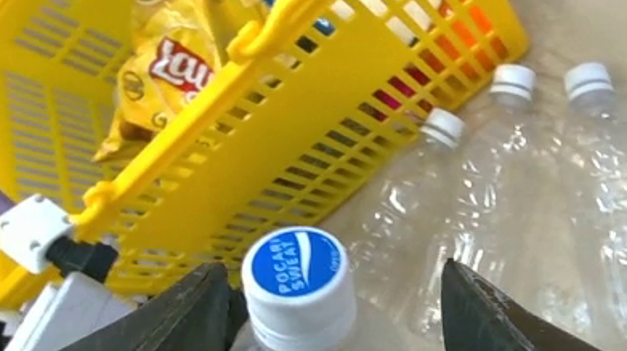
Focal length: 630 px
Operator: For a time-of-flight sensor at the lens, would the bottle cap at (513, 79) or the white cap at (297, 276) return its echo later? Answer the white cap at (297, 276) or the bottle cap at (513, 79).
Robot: the bottle cap
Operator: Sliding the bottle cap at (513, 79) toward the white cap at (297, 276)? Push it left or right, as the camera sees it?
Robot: left
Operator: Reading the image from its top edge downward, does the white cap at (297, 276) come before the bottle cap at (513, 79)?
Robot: no
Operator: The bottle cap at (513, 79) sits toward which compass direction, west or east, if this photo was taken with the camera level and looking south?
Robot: west
